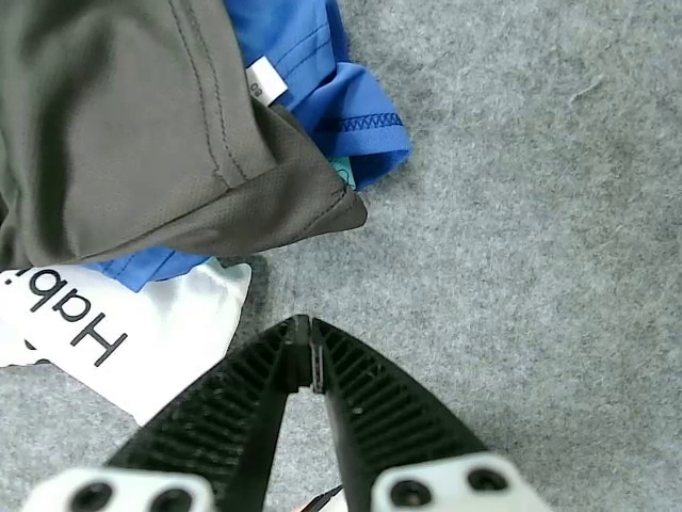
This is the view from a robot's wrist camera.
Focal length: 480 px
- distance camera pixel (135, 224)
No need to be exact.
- 170 millimeters
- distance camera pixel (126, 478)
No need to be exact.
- 73 millimeters
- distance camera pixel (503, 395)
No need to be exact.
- 266 millimeters
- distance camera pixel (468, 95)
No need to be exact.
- 235 millimeters
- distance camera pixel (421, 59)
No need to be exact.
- 233 millimeters
